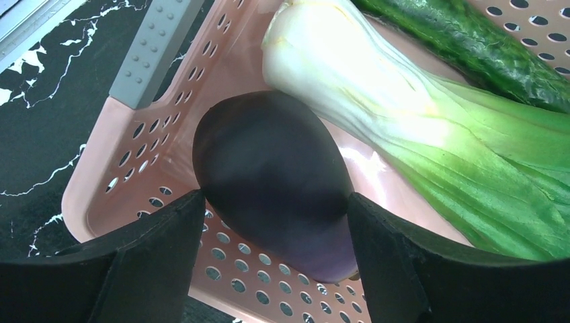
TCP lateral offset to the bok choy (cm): right: 11
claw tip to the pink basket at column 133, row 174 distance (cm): 7
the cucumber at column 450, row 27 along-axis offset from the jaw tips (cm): 8
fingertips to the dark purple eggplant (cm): 2
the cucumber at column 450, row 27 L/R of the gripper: right
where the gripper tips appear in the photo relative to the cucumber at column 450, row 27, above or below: below
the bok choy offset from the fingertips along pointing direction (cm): 2
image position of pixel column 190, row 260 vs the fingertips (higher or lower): lower
